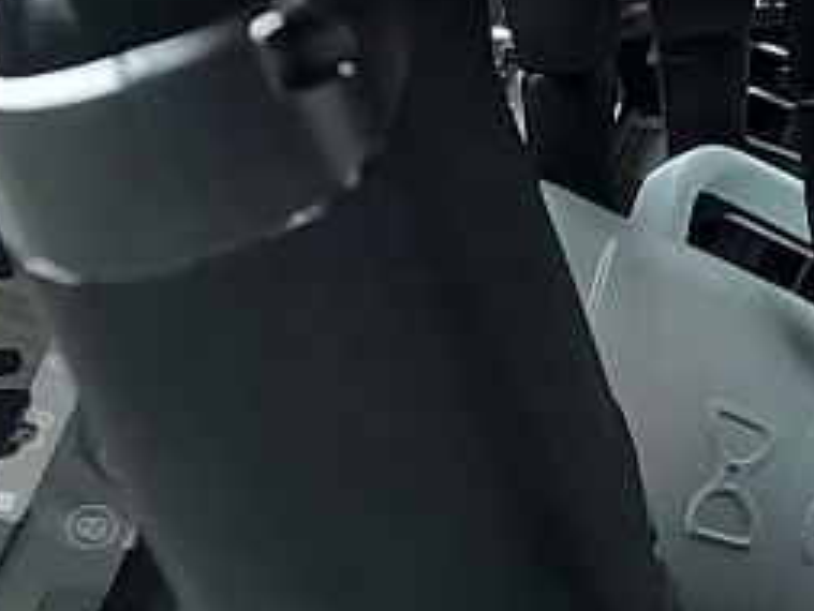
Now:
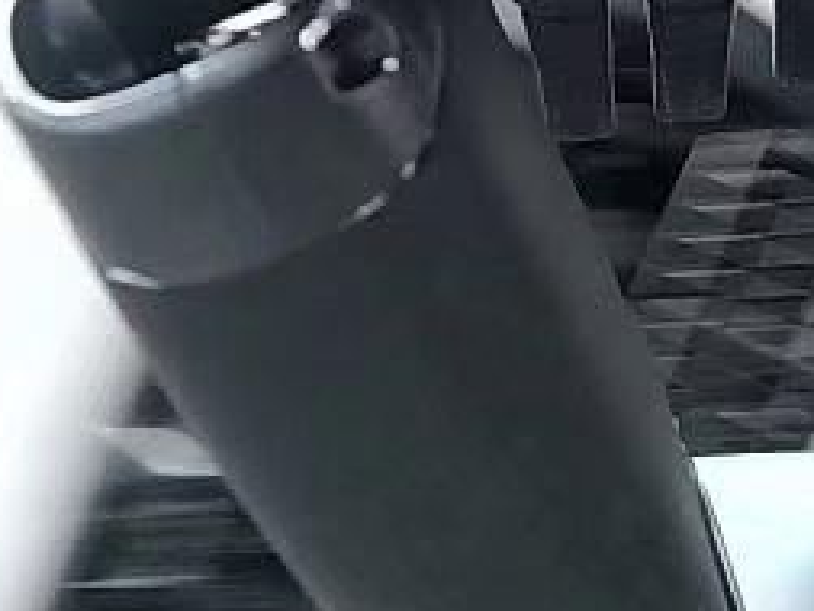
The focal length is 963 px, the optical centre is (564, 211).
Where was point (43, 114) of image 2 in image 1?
on the gripper
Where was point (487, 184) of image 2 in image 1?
on the gripper
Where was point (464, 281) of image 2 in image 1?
on the gripper
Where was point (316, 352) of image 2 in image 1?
on the gripper
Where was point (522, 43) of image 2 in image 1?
moved
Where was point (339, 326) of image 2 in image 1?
on the gripper
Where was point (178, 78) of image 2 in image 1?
moved
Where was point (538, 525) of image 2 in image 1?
on the gripper
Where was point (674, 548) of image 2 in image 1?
on the gripper
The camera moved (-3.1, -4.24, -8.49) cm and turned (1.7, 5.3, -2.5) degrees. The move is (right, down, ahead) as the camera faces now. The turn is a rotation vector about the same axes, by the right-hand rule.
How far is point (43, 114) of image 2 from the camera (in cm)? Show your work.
In image 1: it moves with the camera, so can't triangulate
Estimated depth: about 6.2 cm
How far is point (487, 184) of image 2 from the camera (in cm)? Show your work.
In image 1: it moves with the camera, so can't triangulate
Estimated depth: about 7.2 cm
